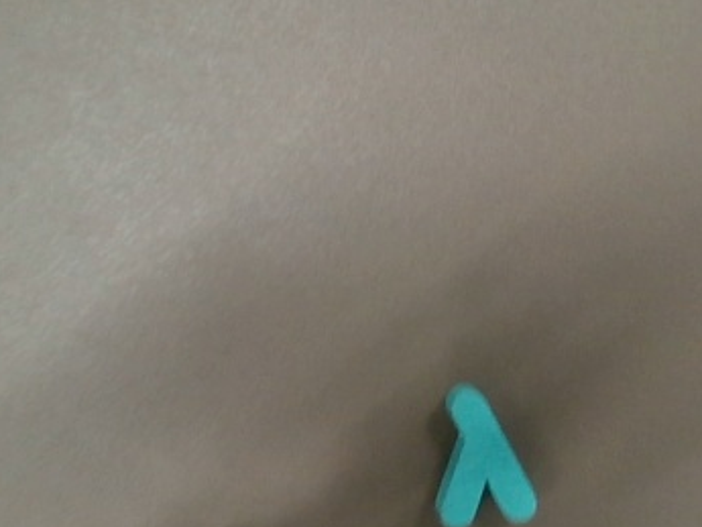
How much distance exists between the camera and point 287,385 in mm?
184

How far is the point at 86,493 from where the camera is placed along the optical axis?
18.0 cm

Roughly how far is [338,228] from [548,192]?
0.051 metres

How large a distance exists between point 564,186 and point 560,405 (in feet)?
0.176

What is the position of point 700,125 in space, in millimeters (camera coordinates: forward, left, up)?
(193, -87, 34)

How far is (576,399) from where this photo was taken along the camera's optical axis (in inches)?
7.49

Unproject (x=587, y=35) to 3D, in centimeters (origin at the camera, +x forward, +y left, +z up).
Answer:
(19.1, -5.7, 5.5)

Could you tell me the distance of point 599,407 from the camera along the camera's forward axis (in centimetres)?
19.1

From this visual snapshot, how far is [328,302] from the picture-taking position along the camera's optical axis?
185mm

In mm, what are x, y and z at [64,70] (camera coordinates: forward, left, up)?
(180, 63, 42)

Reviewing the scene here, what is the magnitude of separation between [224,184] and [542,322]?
8.2cm

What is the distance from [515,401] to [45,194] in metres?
0.119

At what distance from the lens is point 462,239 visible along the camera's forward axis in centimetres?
18.8

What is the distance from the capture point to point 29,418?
179 mm

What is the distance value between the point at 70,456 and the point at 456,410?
0.089m

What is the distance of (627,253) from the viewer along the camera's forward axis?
0.192 meters

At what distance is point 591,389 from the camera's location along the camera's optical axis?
191 mm
